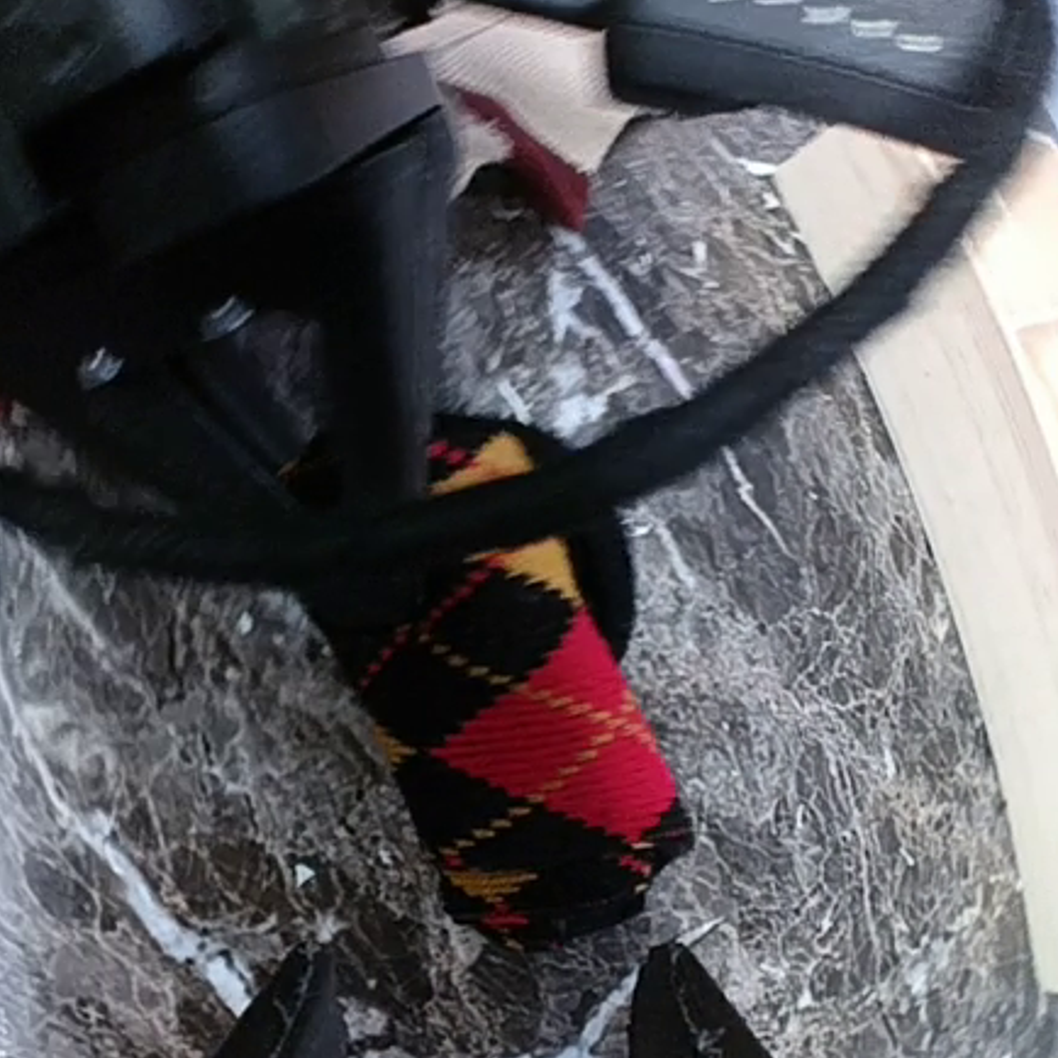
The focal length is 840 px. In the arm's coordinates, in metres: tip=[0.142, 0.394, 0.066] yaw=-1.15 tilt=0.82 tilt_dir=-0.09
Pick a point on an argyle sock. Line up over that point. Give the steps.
Argyle sock: pixel (518, 722)
Going straight down, the gripper lands at: (338, 921)
Offset right in the picture ≈ 0.019 m
Offset up in the picture ≈ 0.037 m
Picture right, in the arm's axes = (cos(yaw), sin(yaw)) = (cos(-1.15), sin(-1.15)) = (0.408, -0.913)
Picture up, in the arm's axes = (-sin(yaw), cos(yaw)) = (0.913, 0.408)
Move = offset right × picture right + offset up × picture up = 0.019 × (0.408, -0.913) + 0.037 × (0.913, 0.408) = (0.042, -0.002) m
New position = tip + move = (0.142, 0.394) + (0.042, -0.002) = (0.184, 0.392) m
Length of the move = √(0.042² + (-0.002)²) = 0.042 m
Lined up before the move (within 0.02 m)? 0.042 ≥ 0.02, so no
